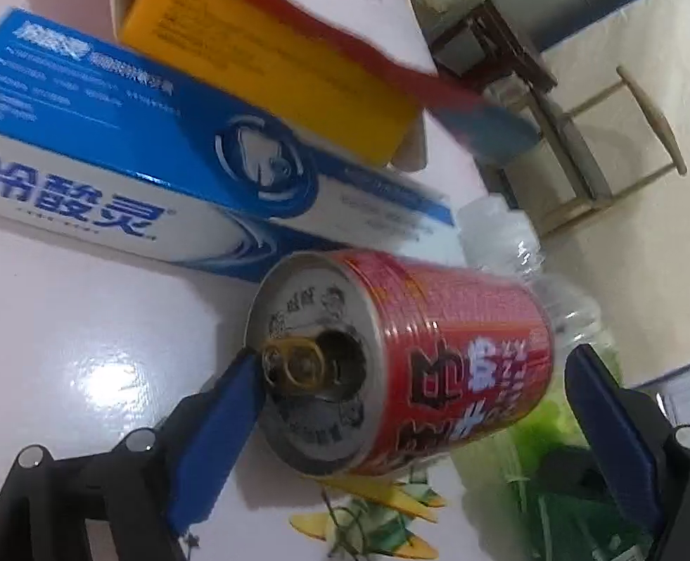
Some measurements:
(1) ok so point (638, 277) and point (290, 33), which one is further away from the camera in this shot
Solution: point (638, 277)
(2) Which is further into the scene, point (146, 365) or point (605, 397)?
Solution: point (146, 365)
(3) I'd like the distance from the camera to point (387, 555). Report lengths in centimetres. Digits only.
Solution: 13
